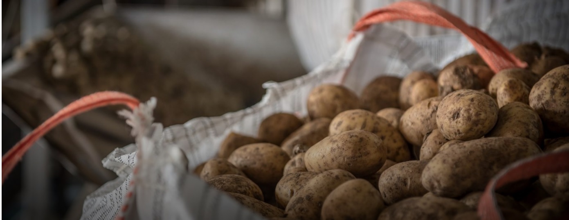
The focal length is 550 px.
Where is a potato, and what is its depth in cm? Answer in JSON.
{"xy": [473, 164], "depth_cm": 54.4}
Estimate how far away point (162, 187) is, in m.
0.510
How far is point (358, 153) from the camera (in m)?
0.653
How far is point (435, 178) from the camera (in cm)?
54.8
